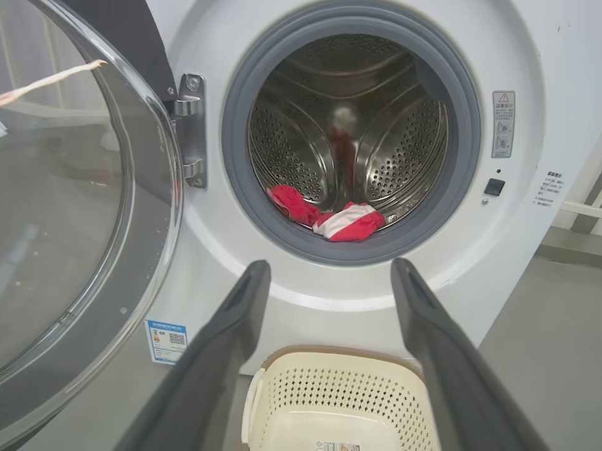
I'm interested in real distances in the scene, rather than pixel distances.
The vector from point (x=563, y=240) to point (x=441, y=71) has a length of 134 cm.
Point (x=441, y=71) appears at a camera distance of 34 cm.
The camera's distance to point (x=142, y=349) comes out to 59 cm.
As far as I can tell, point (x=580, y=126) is 32 cm from the camera.
